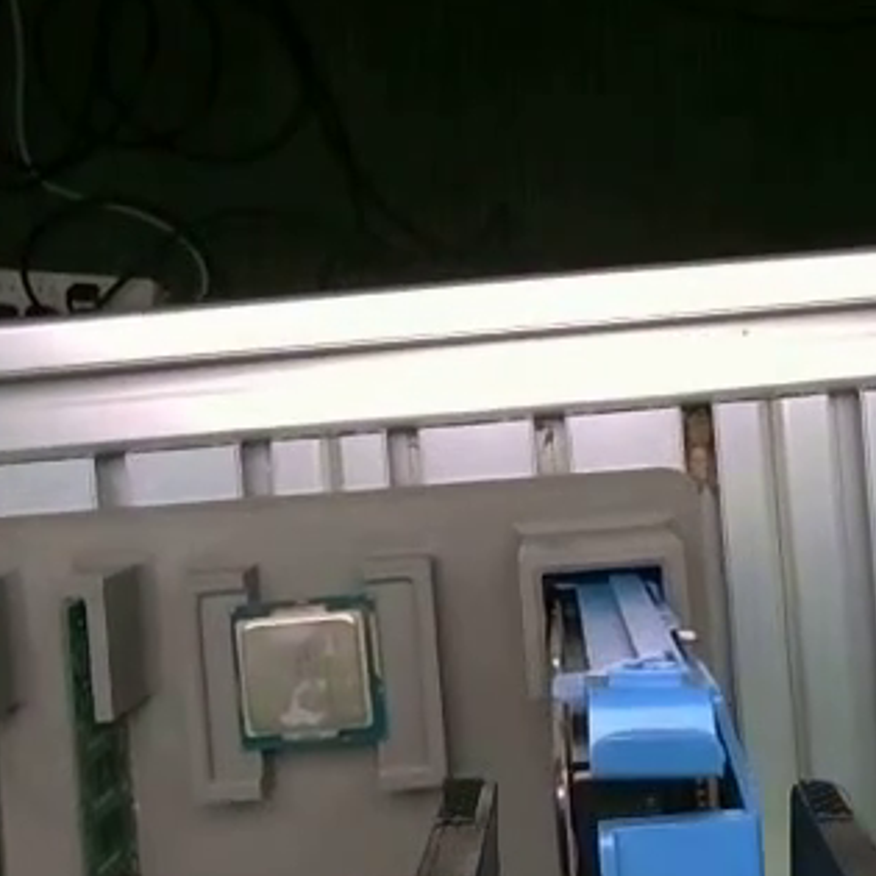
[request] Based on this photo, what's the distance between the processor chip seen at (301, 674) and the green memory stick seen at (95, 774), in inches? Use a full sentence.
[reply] The 3D distance between the processor chip seen at (301, 674) and the green memory stick seen at (95, 774) comes to 2.1 inches.
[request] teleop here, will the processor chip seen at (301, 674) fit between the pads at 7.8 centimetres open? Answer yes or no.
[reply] Yes.
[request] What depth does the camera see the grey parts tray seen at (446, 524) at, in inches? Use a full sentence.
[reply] The grey parts tray seen at (446, 524) appears at a camera distance of 11.4 inches.
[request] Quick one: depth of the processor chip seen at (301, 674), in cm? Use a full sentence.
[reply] The processor chip seen at (301, 674) appears at a camera distance of 27.7 centimetres.
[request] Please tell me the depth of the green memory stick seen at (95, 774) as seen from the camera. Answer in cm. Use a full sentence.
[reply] The z-distance from the camera to the green memory stick seen at (95, 774) is 26.8 centimetres.
